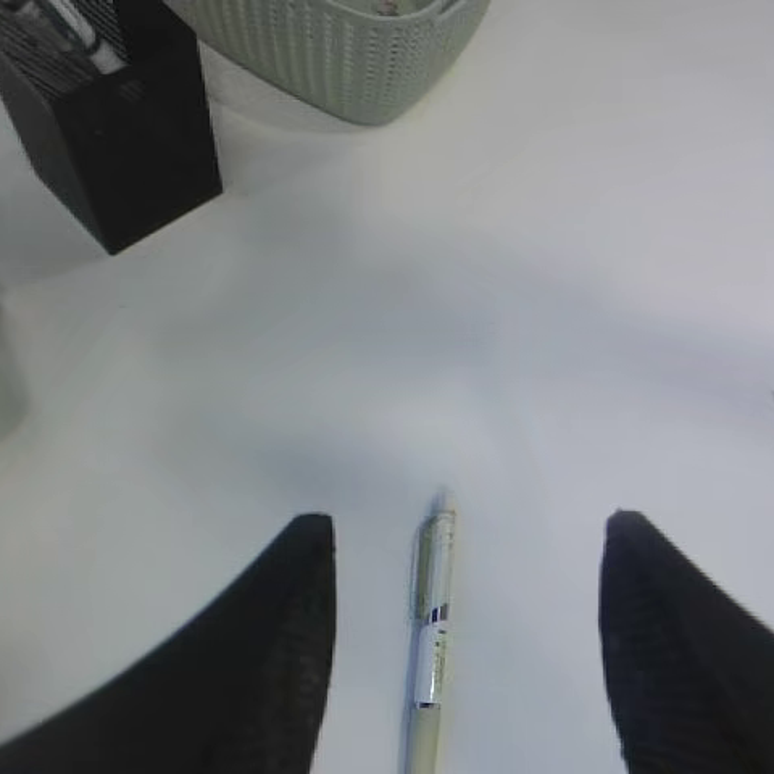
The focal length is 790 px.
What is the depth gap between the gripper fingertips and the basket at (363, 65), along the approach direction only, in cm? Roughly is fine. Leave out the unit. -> 36
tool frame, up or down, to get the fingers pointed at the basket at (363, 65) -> up
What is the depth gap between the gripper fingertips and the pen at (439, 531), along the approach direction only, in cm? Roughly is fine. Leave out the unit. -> 21
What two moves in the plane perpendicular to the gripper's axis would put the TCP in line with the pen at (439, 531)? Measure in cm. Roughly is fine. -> 1 to the left, 13 down
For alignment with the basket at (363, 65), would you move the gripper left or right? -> left
